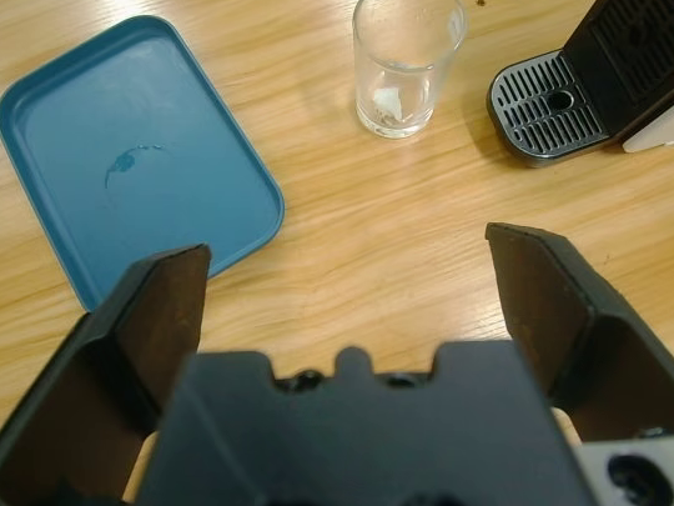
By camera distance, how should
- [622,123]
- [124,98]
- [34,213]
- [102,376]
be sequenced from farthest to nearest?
[124,98]
[34,213]
[622,123]
[102,376]

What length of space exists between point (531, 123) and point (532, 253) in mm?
239

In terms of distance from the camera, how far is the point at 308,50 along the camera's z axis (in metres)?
0.335

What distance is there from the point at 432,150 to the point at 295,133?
115 millimetres

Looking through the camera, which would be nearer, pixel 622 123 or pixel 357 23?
pixel 357 23

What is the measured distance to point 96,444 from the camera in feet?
0.234

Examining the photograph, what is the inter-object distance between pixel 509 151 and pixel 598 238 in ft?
0.321

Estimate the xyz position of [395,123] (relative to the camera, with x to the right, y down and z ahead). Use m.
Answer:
(0.045, -0.100, 0.292)

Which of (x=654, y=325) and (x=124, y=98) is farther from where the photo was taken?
(x=124, y=98)

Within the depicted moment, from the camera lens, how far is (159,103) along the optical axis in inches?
12.73

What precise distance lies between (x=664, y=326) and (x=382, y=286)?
8.51 inches

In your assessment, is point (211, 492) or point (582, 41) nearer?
point (211, 492)

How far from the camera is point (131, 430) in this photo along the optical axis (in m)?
0.081

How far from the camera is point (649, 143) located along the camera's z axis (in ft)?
0.952

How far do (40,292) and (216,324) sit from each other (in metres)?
0.141

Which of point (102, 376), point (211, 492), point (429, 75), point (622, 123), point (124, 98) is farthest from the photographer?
point (124, 98)

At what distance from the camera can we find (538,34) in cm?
33.4

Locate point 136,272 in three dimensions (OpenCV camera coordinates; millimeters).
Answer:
(-49, 5, 91)

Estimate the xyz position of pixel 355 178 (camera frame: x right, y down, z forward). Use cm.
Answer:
(1.5, -6.1, 30.7)

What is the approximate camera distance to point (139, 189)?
306 mm

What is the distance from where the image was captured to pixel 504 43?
33.3 cm

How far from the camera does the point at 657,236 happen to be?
289 mm

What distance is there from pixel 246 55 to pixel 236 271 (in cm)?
19.2
